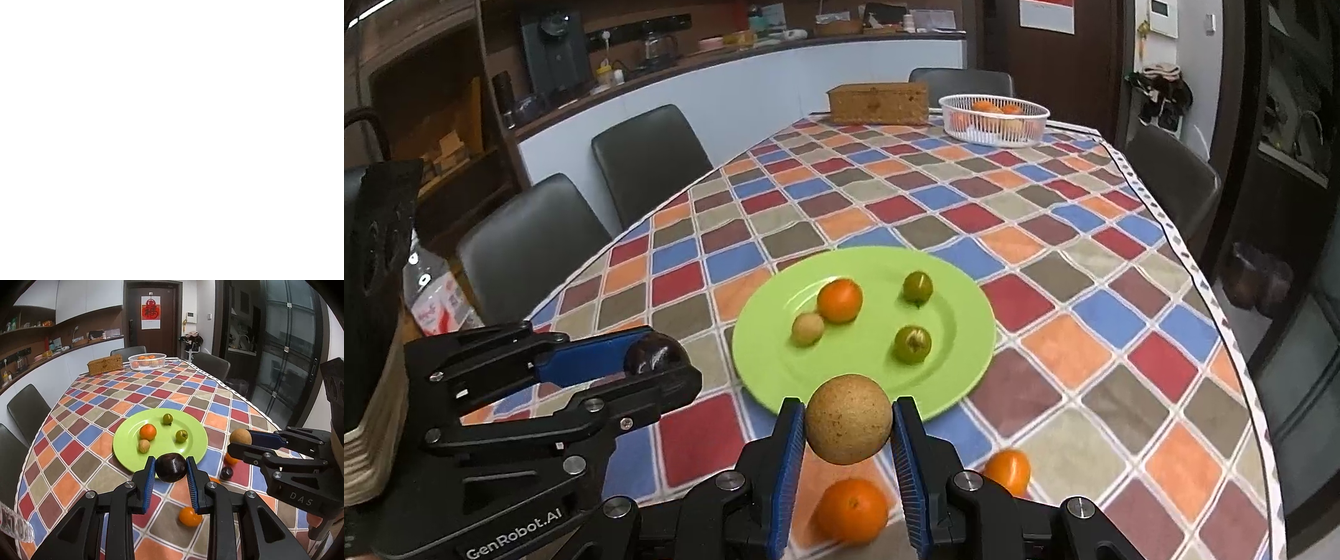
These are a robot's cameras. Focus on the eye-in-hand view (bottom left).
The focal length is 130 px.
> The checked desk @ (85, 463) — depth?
25.8 cm
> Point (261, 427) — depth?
36.8 cm
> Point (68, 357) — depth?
128.7 cm
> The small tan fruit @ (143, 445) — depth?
27.8 cm
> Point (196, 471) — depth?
10.0 cm
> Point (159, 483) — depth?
23.6 cm
